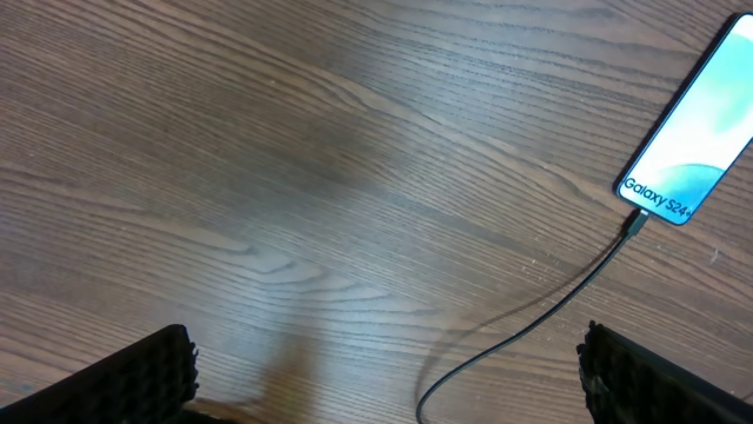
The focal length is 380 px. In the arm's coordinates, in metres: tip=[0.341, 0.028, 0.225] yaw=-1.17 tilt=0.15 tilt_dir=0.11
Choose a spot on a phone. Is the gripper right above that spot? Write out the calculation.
Phone: at (697, 143)
Where the gripper would land: (363, 166)
Error right in the image ≈ 0.273 m
Error up in the image ≈ 0.023 m
Image right, in the arm's axes = (cos(yaw), sin(yaw)) = (cos(-1.17), sin(-1.17)) = (0.390, -0.921)
Image up, in the arm's axes = (-sin(yaw), cos(yaw)) = (0.921, 0.390)
Move = error right × image right + error up × image up = 0.273 × (0.390, -0.921) + 0.023 × (0.921, 0.390) = (0.128, -0.242) m
Goal = tip + move = (0.341, 0.028) + (0.128, -0.242) = (0.469, -0.214) m
Length of the move = √(0.128² + (-0.242)²) = 0.274 m
Lined up (within 0.02 m)? 0.274 ≥ 0.02, so no
